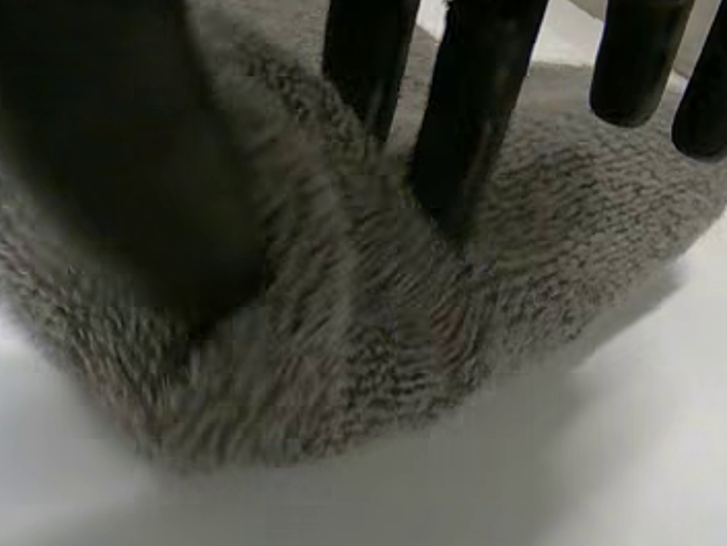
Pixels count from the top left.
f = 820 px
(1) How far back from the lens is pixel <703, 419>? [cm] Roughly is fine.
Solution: 36 centimeters.
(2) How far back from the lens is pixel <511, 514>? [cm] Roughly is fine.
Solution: 29 centimeters.
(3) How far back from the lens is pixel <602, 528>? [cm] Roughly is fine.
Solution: 30 centimeters.
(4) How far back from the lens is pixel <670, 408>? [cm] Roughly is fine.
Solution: 35 centimeters.
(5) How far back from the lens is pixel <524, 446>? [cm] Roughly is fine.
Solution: 31 centimeters.
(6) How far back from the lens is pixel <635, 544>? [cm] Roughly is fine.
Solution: 30 centimeters.
